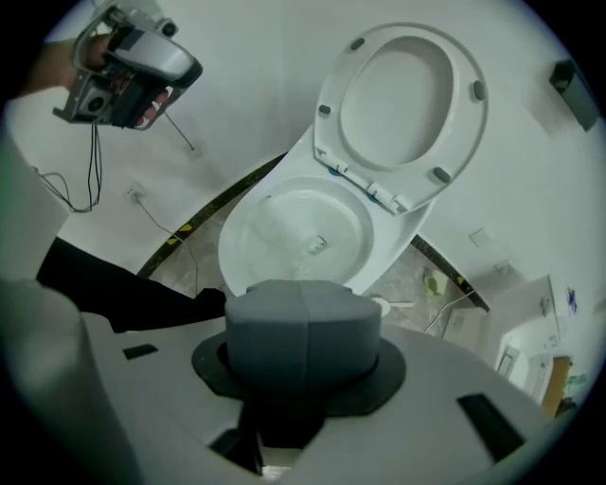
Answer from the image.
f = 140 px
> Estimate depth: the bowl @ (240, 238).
13.5 in
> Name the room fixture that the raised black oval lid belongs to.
The raised lid is white, not black; it belongs to a toilet.
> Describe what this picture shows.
A fisheye view looks down on a white toilet with its lid raised in a white-walled room, with grey and white equipment in the foreground and a hand in a mechanical device at the upper left.
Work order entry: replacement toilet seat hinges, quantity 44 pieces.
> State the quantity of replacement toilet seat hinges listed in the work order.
The work order lists 44 pieces.
